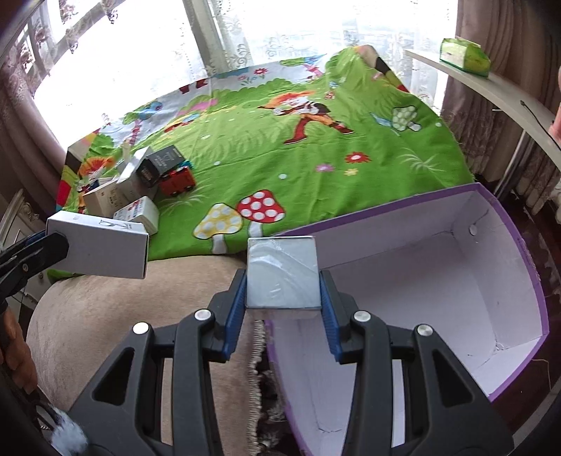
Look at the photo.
1. Guess how far point (442,149) is from the lens. Spell it out.
Two hundred fifty-one millimetres
2. Quick one: the small grey-white carton at pixel (283,273) or point (401,214), which is farther out from the camera?
Point (401,214)
3. Let me know the depth of point (183,255). Spell it out.
Two hundred thirty-six millimetres
4. camera to point (126,87) distance pls
Spell it out.
Five hundred twenty-six millimetres
5. the depth at point (264,372)? Spell it out.
One hundred fifty-nine millimetres
6. Find the distance between point (257,219) and the camera. Spell it out.
Two hundred forty-seven millimetres
7. How much distance separates the camera from point (393,248)? Spell it out.
Two hundred ninety-three millimetres
